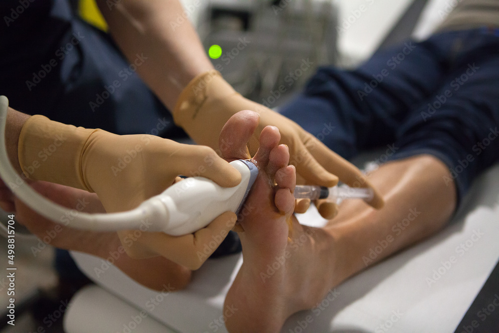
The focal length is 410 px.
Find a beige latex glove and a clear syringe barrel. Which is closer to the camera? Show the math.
Beige latex glove: pixel (127, 178), depth ≈ 28.8 cm
Clear syringe barrel: pixel (332, 192), depth ≈ 43.4 cm
Compare the depths: 28.8 < 43.4
Closer to the camera: beige latex glove
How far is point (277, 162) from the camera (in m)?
0.33
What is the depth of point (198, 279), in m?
0.45
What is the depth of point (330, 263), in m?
0.45
